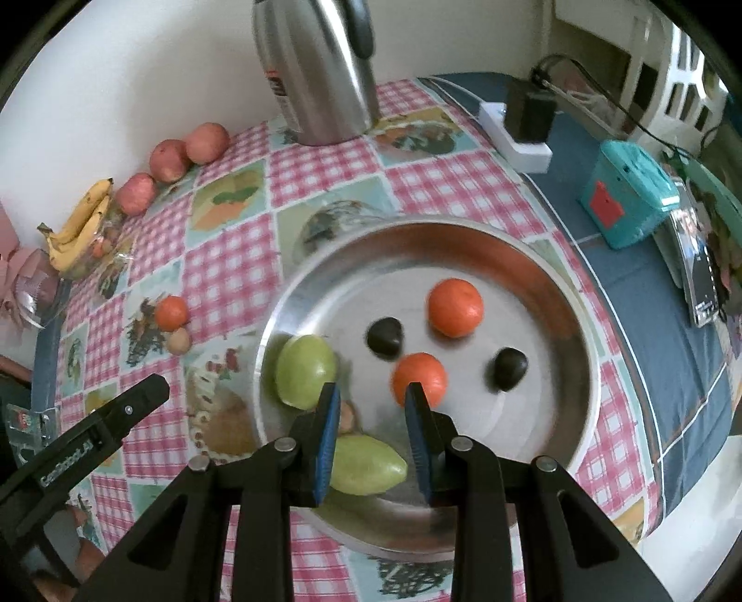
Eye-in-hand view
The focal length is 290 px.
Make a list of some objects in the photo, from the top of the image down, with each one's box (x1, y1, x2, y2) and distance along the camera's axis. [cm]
- black power adapter: [504, 79, 556, 144], 18.2 cm
- white power strip: [478, 102, 552, 173], 22.7 cm
- metal bowl: [252, 216, 600, 562], 22.0 cm
- orange fruit: [427, 278, 484, 338], 17.2 cm
- orange fruit: [154, 295, 189, 332], 22.1 cm
- black fruit: [366, 317, 403, 360], 18.8 cm
- green fruit: [275, 335, 337, 410], 17.4 cm
- black fruit: [487, 347, 528, 391], 16.2 cm
- orange fruit: [391, 352, 448, 408], 16.2 cm
- green fruit: [330, 434, 407, 495], 13.0 cm

